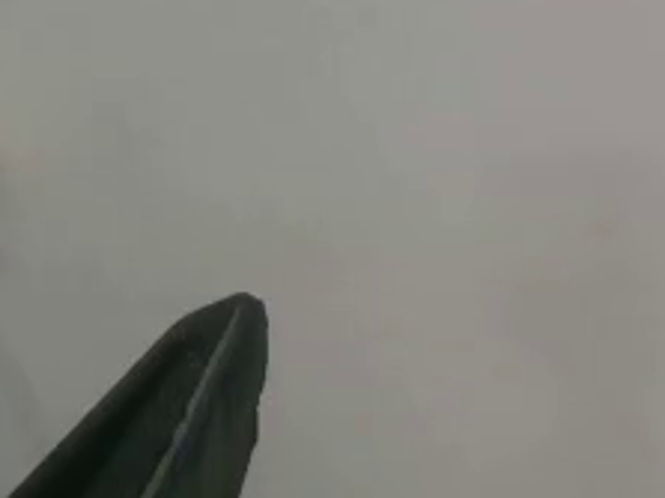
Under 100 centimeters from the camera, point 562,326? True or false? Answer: true
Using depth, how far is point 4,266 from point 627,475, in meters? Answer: approximately 0.380 meters
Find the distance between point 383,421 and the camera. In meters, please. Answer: approximately 0.606 meters
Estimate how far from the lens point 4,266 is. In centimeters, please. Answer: approximately 59.1 centimeters
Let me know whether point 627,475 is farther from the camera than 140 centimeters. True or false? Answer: false
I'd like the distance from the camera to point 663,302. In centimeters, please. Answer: approximately 50.6 centimeters
